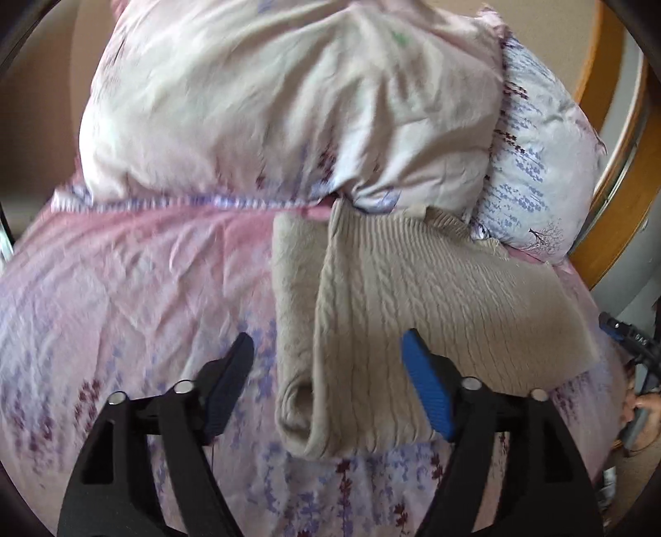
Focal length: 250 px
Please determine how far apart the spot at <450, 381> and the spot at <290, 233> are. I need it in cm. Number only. 18.1
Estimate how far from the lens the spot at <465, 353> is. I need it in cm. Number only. 19.0
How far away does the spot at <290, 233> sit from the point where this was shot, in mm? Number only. 223
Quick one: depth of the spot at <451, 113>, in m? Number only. 0.210
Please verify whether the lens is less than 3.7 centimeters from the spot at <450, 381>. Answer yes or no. no
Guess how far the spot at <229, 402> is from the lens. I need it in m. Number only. 0.079
